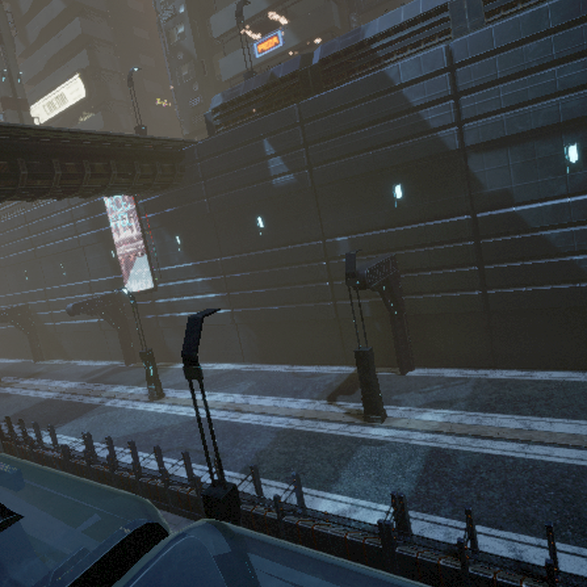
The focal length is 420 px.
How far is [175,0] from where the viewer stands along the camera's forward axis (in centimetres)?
3232

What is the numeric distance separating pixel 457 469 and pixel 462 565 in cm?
412

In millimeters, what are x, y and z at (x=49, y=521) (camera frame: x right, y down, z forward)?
(-7056, 6563, 11555)

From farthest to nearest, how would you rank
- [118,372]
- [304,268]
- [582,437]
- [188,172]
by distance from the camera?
[118,372] → [188,172] → [304,268] → [582,437]

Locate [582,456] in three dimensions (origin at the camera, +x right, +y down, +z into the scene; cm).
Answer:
(693, 395, 1114)

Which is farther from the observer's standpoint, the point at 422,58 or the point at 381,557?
the point at 422,58

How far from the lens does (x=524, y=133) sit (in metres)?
14.6

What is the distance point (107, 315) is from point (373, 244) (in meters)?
17.4

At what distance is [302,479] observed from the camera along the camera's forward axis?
11808mm

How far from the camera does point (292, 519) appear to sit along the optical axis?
922 centimetres

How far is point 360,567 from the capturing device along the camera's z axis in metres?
8.48

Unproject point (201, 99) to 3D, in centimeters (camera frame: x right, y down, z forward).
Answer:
(-756, -1573, 3298)

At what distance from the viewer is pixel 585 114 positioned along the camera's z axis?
45.2 ft

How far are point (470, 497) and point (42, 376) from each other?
1113 inches

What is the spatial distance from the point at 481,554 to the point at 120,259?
23002mm

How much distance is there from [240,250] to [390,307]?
8312 mm

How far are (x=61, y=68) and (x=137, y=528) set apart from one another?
50.9 m

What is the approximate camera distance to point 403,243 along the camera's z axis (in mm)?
17228

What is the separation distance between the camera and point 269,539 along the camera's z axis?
9534 mm

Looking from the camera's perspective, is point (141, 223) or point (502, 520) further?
point (141, 223)

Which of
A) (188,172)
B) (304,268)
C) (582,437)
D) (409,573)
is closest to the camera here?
(409,573)

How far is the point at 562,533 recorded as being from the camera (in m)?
8.90

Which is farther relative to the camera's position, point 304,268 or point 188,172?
point 188,172
